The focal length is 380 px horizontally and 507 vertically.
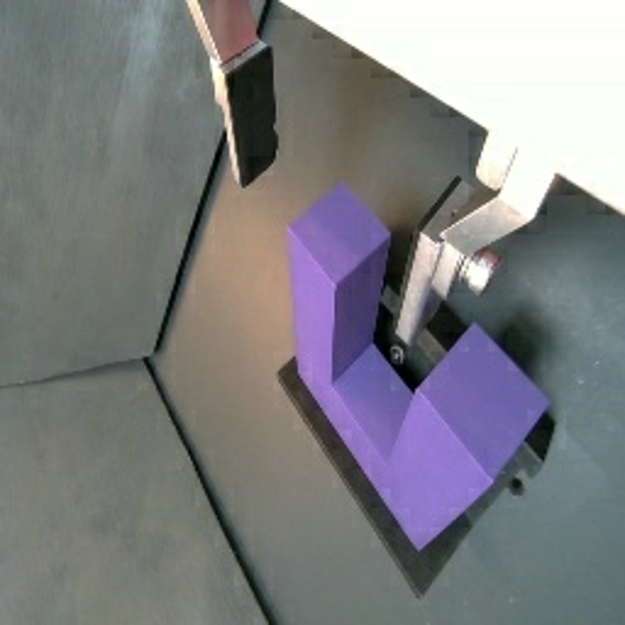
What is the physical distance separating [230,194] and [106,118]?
0.108m

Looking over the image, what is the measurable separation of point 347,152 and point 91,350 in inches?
11.84

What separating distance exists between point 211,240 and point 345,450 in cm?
18.7

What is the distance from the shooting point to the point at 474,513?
19.8cm

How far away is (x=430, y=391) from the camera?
0.402 feet

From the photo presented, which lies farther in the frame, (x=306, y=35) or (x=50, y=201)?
(x=50, y=201)

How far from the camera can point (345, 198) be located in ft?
0.525

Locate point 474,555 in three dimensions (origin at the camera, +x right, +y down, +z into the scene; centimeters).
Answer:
(9.2, 10.0, 20.6)

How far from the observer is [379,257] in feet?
0.508

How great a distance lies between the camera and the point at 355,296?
15.8 cm

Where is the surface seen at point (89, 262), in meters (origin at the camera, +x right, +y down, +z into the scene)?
(-0.199, -0.034, 0.348)

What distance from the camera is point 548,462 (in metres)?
0.182

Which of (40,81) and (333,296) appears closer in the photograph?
(333,296)

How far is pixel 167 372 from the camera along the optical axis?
38.4 cm

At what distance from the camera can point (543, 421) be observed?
0.171 meters

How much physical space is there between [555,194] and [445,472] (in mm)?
116

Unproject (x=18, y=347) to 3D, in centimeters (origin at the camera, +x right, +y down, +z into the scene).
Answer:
(-29.4, 2.8, 38.6)

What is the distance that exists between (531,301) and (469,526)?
0.093 m

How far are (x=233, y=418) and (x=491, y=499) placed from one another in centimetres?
20.5

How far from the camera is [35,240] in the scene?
0.342 m

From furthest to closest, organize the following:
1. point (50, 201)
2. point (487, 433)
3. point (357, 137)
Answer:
1. point (50, 201)
2. point (357, 137)
3. point (487, 433)

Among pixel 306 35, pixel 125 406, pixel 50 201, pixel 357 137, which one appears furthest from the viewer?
pixel 125 406

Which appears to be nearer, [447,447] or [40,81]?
[447,447]
